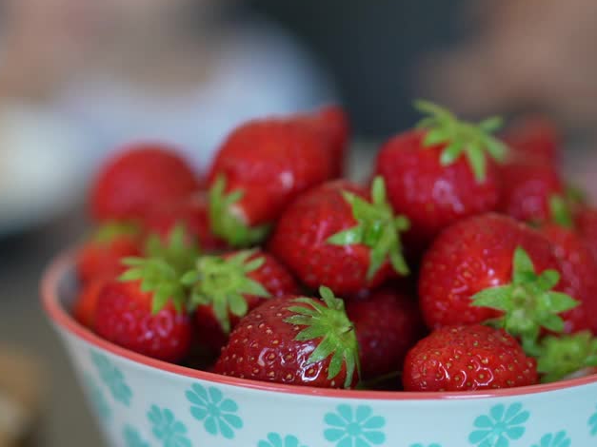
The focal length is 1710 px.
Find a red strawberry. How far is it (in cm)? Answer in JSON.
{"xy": [294, 343], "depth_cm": 35.9}
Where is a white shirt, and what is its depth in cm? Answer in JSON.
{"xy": [121, 102], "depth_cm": 123.9}
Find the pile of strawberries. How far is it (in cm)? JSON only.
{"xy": [361, 258], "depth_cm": 37.8}
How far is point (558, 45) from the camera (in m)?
0.803
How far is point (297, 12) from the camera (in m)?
1.395
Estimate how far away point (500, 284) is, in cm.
36.8
